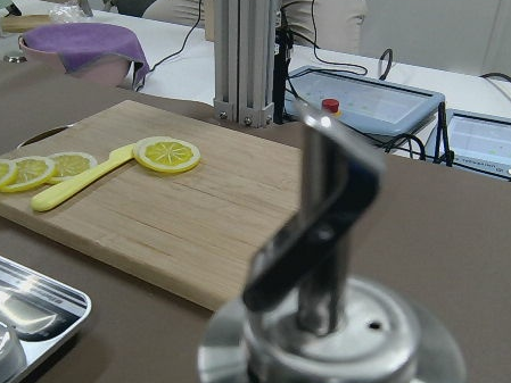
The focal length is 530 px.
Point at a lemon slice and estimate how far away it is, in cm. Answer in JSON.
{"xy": [164, 155], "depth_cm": 50.4}
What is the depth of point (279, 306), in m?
0.160
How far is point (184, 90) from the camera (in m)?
1.010
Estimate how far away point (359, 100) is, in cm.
90.9
